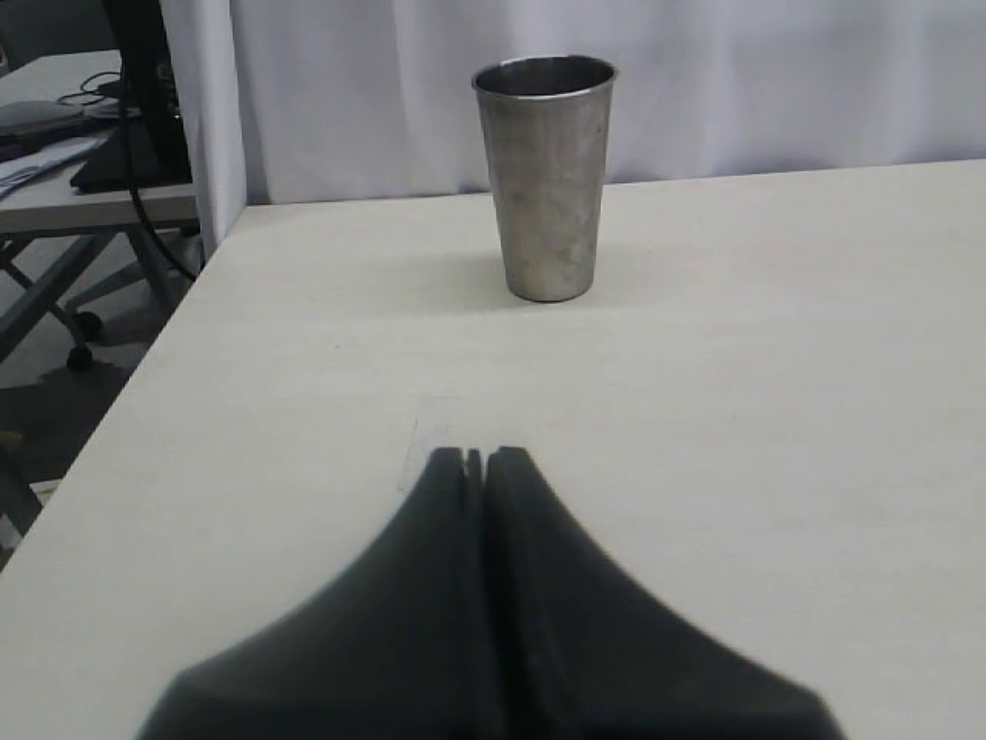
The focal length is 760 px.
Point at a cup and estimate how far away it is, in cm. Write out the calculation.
Position in the image: (543, 173)
Edges: (519, 296), (546, 56)
Apparent size = √((546 - 519)² + (296 - 56)²) = 242 px
True size ≈ 15.9 cm
Distance = focal length · true size / apparent size = 760 · 15.9 / 242 = 49.9 cm
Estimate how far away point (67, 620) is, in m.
0.33
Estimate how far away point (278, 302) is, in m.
0.54
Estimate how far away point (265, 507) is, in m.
0.38
